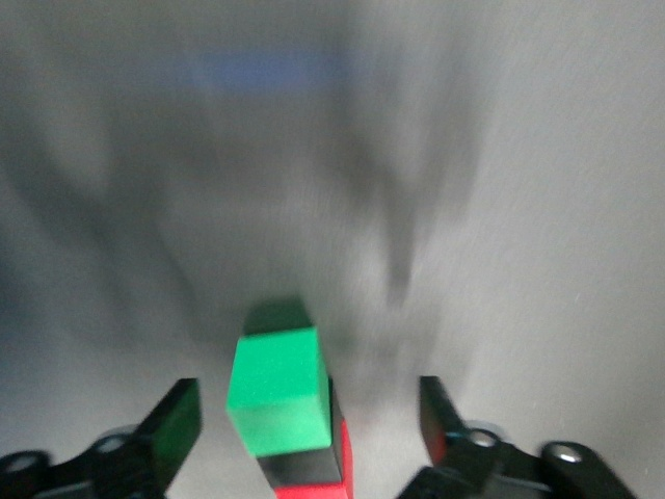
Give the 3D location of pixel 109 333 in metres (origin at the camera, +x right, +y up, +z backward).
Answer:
(-0.099, -0.035, -0.176)

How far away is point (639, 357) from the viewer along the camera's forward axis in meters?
0.188

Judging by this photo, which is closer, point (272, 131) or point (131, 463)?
point (131, 463)

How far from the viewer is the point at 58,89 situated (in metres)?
0.118

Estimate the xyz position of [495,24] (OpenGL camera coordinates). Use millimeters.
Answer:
(44, 63, -109)

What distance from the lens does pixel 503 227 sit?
0.480 ft

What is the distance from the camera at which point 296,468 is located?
0.161 m

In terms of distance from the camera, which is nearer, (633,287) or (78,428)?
(633,287)

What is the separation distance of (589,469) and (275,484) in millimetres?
120

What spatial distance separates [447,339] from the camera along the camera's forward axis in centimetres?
18.0

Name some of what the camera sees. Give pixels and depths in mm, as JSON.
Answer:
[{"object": "black cube", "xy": [302, 469], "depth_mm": 161}, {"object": "green cube", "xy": [275, 390], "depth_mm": 143}]

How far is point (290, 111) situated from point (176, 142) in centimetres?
3.8

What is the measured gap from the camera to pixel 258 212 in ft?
0.466

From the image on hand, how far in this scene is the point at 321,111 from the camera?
122 millimetres

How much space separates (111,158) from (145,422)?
0.276ft

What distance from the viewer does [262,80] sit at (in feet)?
0.384

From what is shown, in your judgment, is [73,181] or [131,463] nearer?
[131,463]

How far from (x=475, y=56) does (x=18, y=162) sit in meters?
0.147
